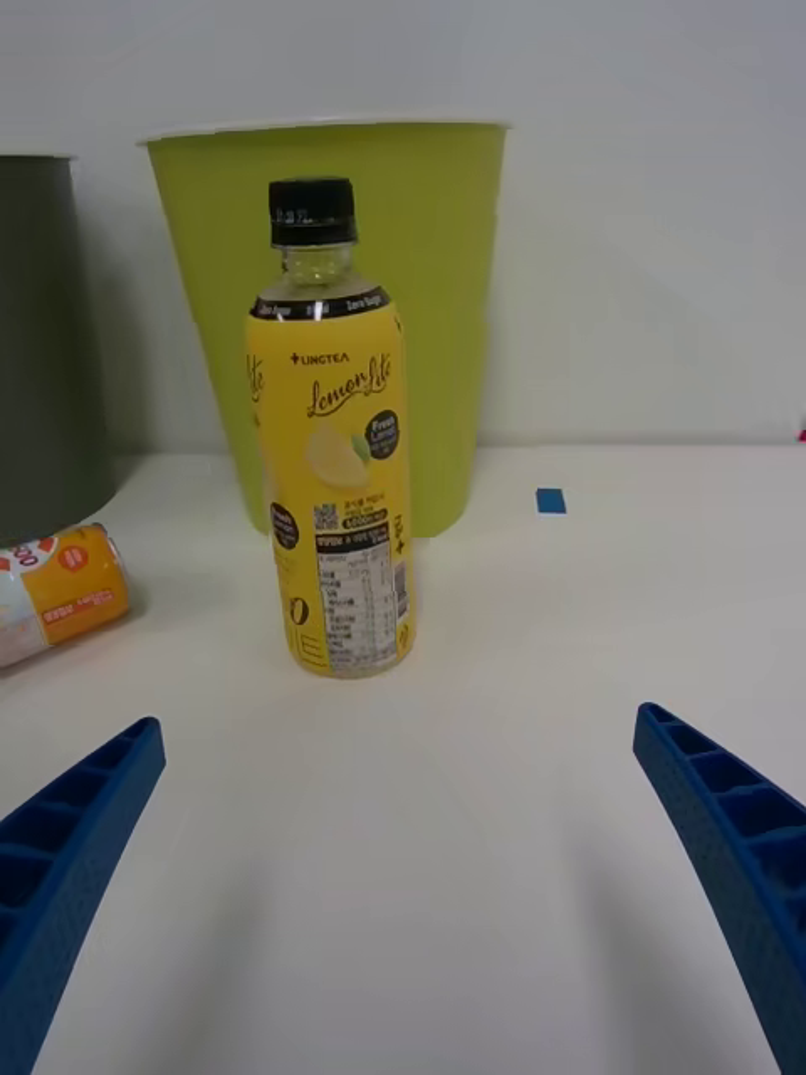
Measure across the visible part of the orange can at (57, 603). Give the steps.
Real size: about 5.1 cm
Endpoints: (38, 541), (68, 638)
Size in pixels = sqrt((68 - 38)^2 + (638 - 541)^2) = 102 px
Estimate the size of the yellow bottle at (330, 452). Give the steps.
Real size: about 20.4 cm
Endpoints: (314, 178), (344, 676)
Size in pixels = sqrt((344 - 314)^2 + (676 - 178)^2) = 499 px
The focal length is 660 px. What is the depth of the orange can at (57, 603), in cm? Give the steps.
Depth = focal length * real size / size in pixels = 660 * 5.1 / 102 = 33.0 cm
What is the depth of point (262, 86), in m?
0.436
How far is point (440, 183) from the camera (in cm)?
31.3
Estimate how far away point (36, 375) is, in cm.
41.0
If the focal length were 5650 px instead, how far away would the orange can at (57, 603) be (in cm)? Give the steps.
Depth = focal length * real size / size in pixels = 5650 * 5.1 / 102 = 282.5 cm
